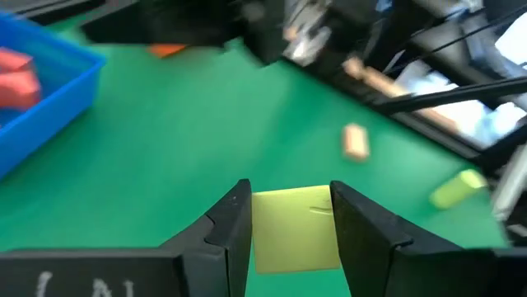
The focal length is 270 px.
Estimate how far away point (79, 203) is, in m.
0.226
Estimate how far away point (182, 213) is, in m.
0.253
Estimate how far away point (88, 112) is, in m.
0.286
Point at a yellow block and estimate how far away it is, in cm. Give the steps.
Pixel: (293, 223)
Edges: (290, 189), (298, 270)
Span in pixels = √((298 - 290)² + (270 - 189)²) = 81 px
Real span ≈ 2.8 cm
Distance from the camera = focal length × real span / span in pixels = 270 × 2.8 / 81 = 9.3 cm
